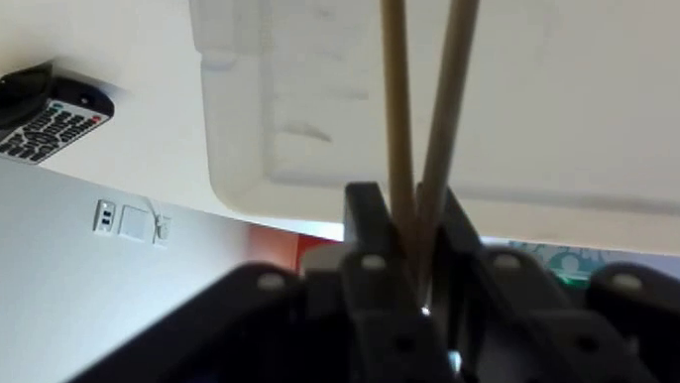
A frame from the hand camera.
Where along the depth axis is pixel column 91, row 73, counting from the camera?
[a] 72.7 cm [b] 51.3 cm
[b]
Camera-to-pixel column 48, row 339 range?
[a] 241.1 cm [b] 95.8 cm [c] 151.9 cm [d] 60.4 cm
[a]
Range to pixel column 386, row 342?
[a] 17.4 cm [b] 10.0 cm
[b]
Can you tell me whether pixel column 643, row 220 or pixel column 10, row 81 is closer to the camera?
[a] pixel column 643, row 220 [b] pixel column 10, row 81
[a]
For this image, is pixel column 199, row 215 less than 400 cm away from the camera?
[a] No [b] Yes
[b]
